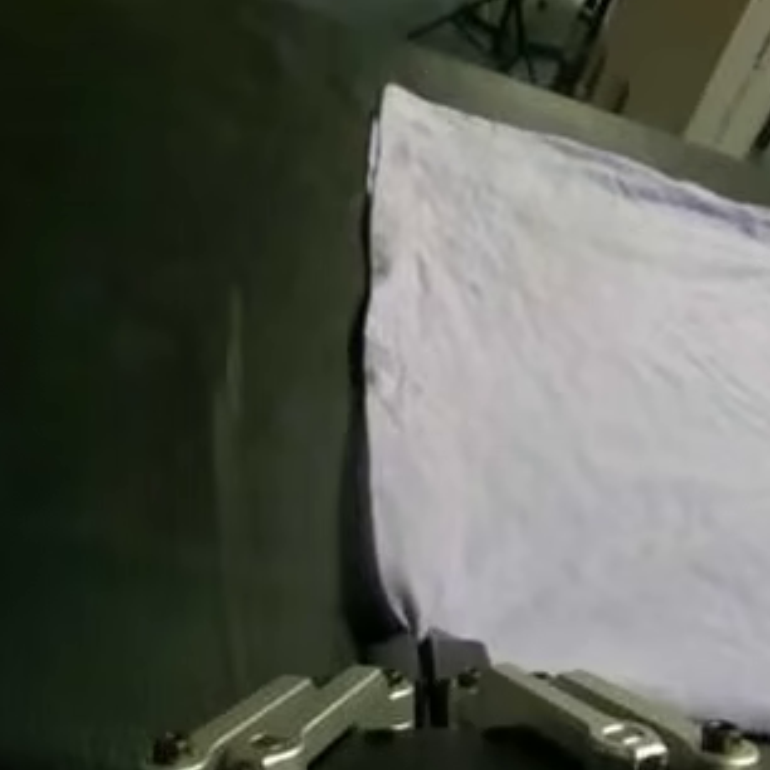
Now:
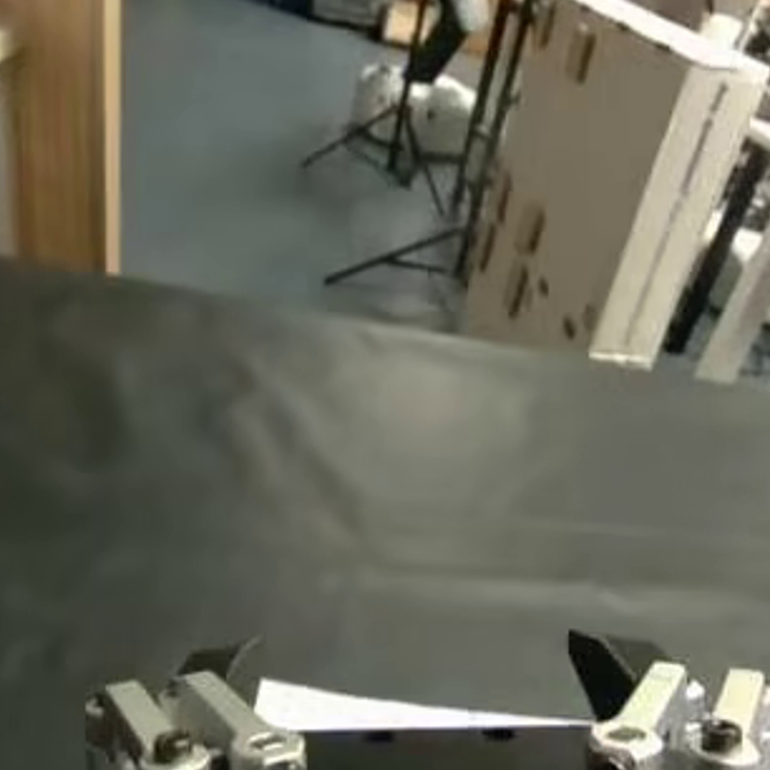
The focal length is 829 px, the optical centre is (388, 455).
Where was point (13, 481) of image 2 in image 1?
[213, 80]
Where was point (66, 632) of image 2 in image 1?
[248, 146]
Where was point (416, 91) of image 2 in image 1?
out of view
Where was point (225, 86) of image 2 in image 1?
out of view
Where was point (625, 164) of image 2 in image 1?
[708, 37]
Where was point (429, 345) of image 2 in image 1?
[495, 80]
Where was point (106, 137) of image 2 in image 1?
out of view
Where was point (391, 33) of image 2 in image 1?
out of view
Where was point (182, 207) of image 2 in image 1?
hidden
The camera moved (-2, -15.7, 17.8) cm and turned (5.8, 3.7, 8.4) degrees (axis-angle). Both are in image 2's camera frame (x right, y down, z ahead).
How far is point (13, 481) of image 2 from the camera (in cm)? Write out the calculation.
Same point in image 1: (213, 80)
Lens distortion: small
Without the rotation = (213, 80) rotated by (-5.8, -3.7, -8.4) degrees = (118, 203)
Shift in y = 203 − 481 = -278 px
Pixels from centre = 203 − 455 = -252 px
Depth = (focal length × move down − pixels from centre × move ahead) ÷ shift = (829 × (-15.7) − (-252) × 17.8) ÷ (-278) = (-13015.3 − (-4485.6)) ÷ (-278) = -8529.7 ÷ (-278) = 30.7 cm
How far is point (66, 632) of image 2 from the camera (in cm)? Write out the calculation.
Same point in image 1: (248, 146)
Lens distortion: small
Without the rotation = (248, 146) rotated by (-5.8, -3.7, -8.4) degrees = (160, 261)
Shift in y = 261 − 632 = -371 px
Pixels from centre = 261 − 455 = -194 px
Depth = (focal length × move down − pixels from centre × move ahead) ÷ shift = (829 × (-15.7) − (-194) × 17.8) ÷ (-371) = (-13015.3 − (-3453.2)) ÷ (-371) = -9562.1 ÷ (-371) = 25.8 cm
